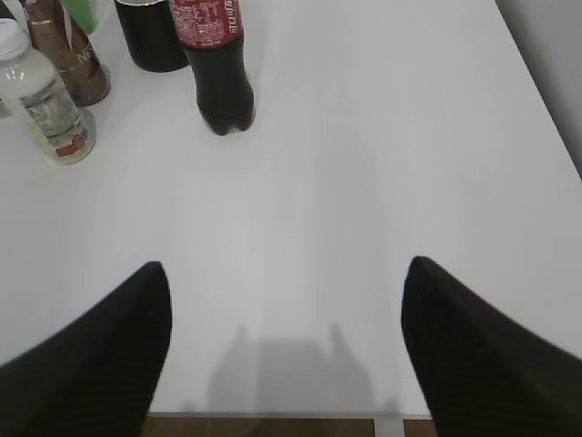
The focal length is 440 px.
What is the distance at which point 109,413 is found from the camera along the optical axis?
84 mm

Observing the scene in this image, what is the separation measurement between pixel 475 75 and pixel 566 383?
1.612 feet

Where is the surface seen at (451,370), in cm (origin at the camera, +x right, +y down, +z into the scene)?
(3.3, 3.5, 9.3)

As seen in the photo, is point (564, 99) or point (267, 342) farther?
point (564, 99)

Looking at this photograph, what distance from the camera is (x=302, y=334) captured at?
0.343 metres

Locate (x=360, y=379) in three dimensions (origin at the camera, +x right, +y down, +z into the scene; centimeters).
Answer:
(4.8, 12.7, 32.2)

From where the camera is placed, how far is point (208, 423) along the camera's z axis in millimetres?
311

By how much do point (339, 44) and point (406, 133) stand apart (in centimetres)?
16.6

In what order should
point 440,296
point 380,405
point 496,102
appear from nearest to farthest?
point 440,296, point 380,405, point 496,102

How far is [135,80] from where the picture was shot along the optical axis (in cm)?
53.5

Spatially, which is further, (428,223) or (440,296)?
(428,223)

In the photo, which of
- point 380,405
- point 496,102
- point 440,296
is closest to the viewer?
point 440,296

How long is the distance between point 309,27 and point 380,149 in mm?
224

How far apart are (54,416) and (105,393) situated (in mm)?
15

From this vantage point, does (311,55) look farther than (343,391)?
Yes

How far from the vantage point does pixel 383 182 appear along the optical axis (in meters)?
0.422

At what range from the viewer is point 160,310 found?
0.361ft

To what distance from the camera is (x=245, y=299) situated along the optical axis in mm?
362

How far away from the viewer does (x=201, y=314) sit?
1.171 ft

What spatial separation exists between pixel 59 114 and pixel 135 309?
38.8 centimetres

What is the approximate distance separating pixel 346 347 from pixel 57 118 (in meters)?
0.330

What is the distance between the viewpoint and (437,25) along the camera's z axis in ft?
1.832

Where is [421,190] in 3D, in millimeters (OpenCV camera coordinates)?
(119, -10, 414)
